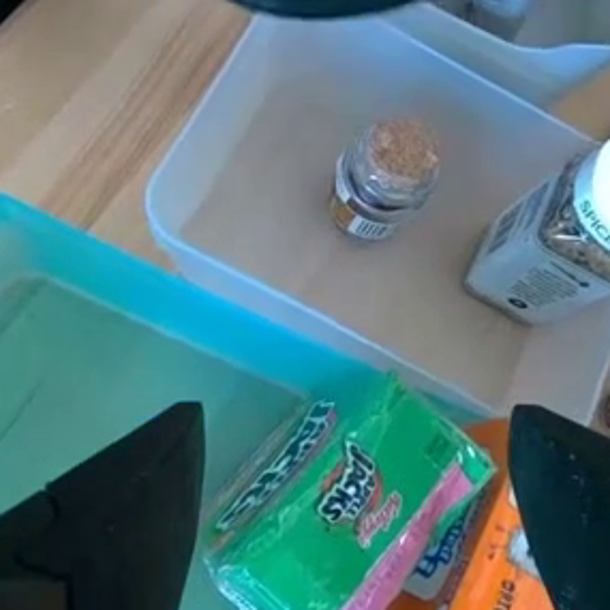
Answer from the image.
[INFO] width of the little jar at 390,161 (m): 0.038
[INFO] sensor-to-little jar at 390,161 distance (m): 0.275
